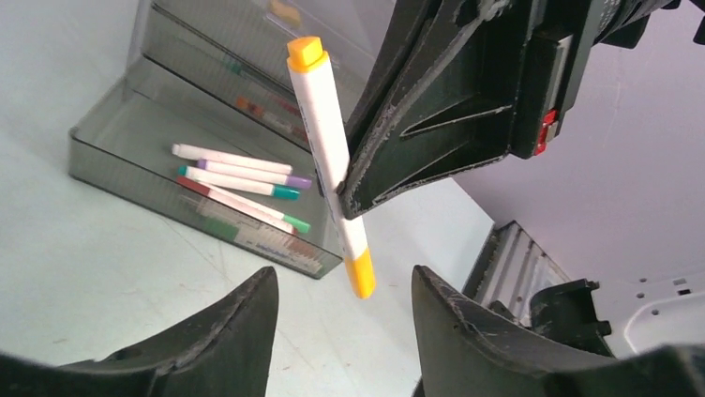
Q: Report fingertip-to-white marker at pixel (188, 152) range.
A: 29.3 cm in a straight line.
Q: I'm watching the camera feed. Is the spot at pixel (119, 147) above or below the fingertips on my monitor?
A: In the image, the spot at pixel (119, 147) is above the fingertips.
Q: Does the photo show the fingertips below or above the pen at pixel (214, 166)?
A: The fingertips appear below the pen at pixel (214, 166) in the photo.
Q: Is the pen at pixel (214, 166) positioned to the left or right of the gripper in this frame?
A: Should be left.
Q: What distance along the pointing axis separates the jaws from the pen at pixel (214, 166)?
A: Estimated 21.3 cm.
